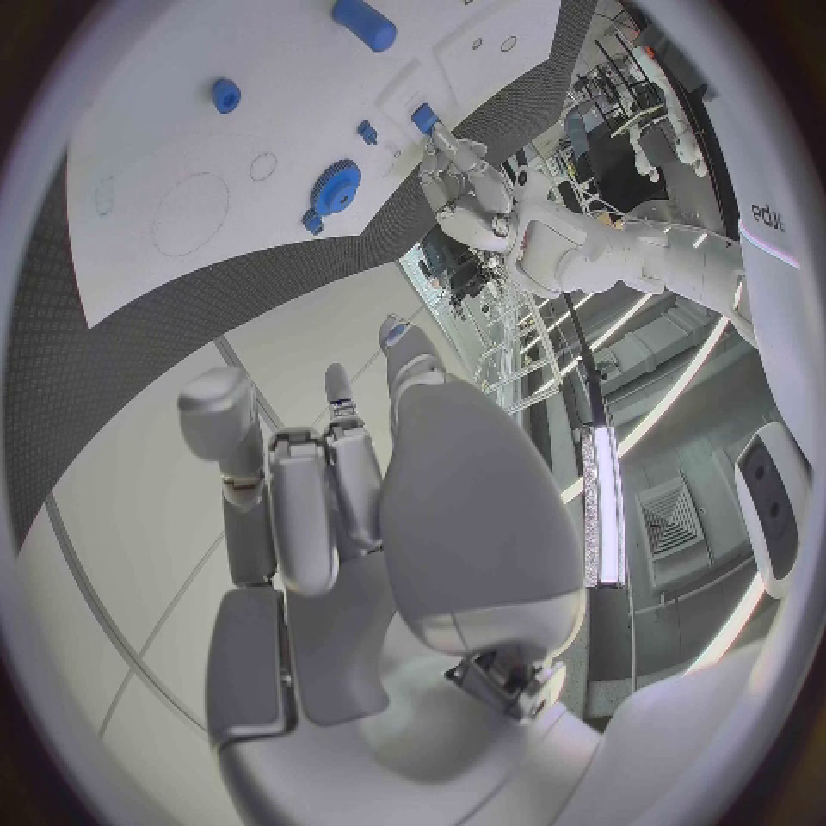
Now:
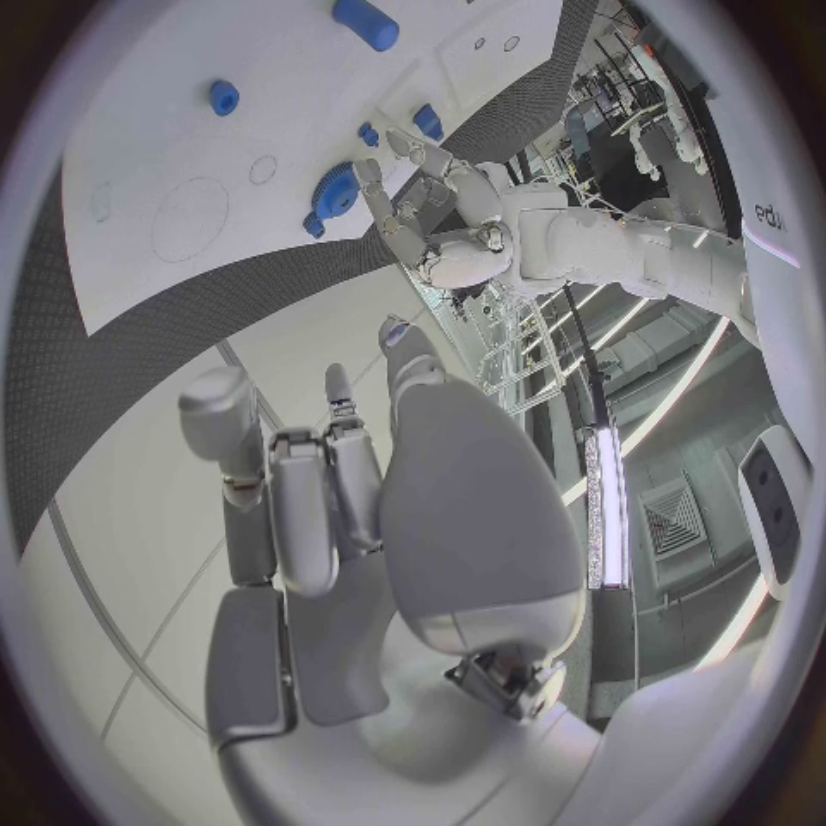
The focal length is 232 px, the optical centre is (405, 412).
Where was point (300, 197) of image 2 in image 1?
[299, 193]
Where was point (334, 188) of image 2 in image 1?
[333, 185]
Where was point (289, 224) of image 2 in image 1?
[288, 220]
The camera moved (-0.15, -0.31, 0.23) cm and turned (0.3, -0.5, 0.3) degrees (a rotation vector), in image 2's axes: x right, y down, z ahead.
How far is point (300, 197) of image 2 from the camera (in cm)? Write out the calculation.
In image 1: (299, 193)
Lens distortion: too large to triangulate
Estimated depth ≈ 18.8 cm
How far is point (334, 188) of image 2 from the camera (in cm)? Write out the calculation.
In image 1: (333, 185)
Lens distortion: too large to triangulate
Estimated depth ≈ 19.4 cm
